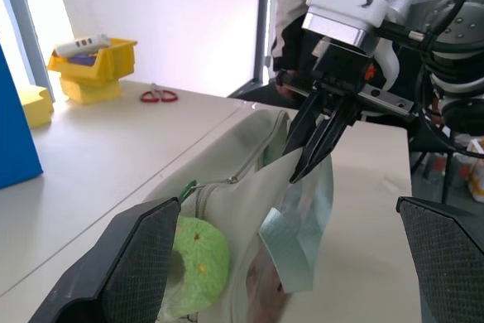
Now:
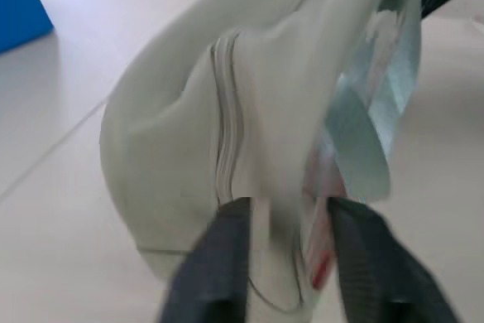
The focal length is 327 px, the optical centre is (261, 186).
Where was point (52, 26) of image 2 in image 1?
[42, 172]
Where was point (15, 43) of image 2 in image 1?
[6, 184]
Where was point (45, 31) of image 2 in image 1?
[35, 175]
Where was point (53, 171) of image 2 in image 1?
[17, 301]
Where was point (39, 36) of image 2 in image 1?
[29, 178]
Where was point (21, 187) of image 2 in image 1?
out of view
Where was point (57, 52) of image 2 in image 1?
[42, 193]
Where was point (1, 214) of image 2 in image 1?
out of view
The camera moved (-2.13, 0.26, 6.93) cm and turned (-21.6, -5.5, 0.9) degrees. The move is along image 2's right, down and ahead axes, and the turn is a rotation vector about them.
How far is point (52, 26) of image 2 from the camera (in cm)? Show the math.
In image 1: (42, 172)
Lens distortion: too large to triangulate
Depth ~ 41.6 cm
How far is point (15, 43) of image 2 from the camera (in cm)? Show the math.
In image 1: (6, 184)
Lens distortion: too large to triangulate
Depth ~ 39.8 cm
